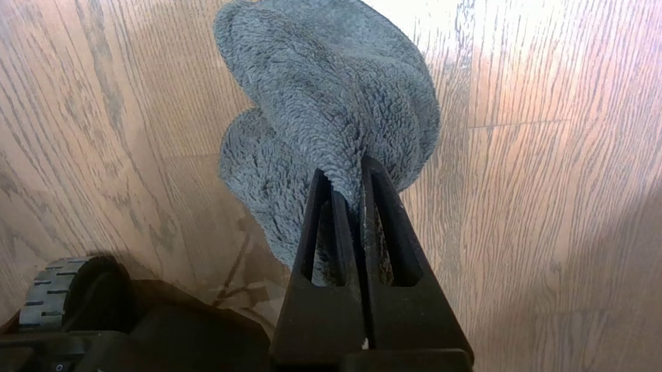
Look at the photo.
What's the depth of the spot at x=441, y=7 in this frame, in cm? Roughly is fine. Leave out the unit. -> 41
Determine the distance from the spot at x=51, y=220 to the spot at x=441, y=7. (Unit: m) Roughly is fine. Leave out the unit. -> 0.56
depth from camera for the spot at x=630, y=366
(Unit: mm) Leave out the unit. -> 645
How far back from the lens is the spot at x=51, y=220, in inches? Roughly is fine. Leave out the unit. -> 20
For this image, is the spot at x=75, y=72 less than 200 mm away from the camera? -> no
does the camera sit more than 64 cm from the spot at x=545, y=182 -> no
